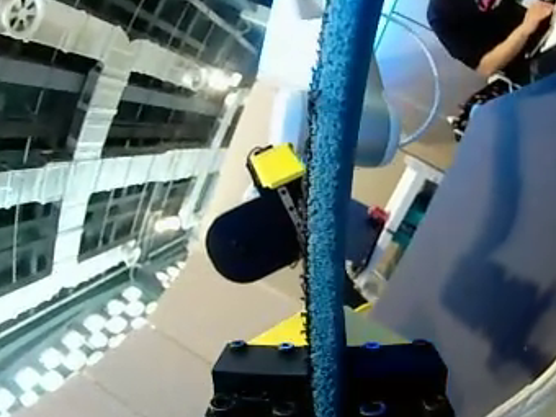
Tell me whether the spot at pixel [373, 221] is closer to the camera than the spot at pixel [164, 30].

Yes.

Compute the depth of the spot at pixel [517, 403] in camera coordinates. Answer in m.

Roughly 0.15m from the viewpoint.

Give me the direct distance from the spot at pixel [61, 35] to the spot at pixel [69, 233]. Answer in m.

3.15m

Of the spot at pixel [69, 233] and the spot at pixel [61, 35], which one is farther from the camera?

I'd go with the spot at pixel [69, 233].

Quick one: depth of the spot at pixel [398, 273] in m?

The spot at pixel [398, 273] sits about 0.92m away.

